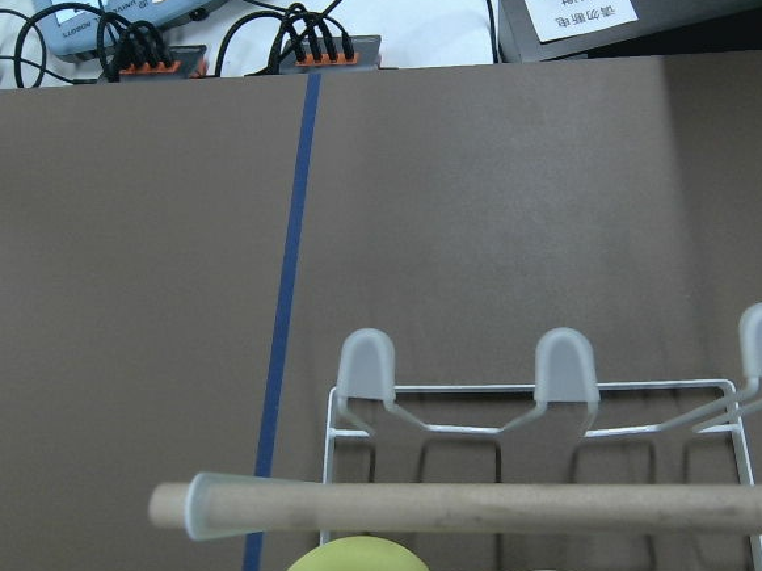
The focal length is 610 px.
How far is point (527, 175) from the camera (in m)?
0.406
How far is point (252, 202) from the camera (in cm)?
42.3
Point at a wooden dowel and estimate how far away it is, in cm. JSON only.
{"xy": [260, 504], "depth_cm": 18.4}
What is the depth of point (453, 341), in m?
0.372
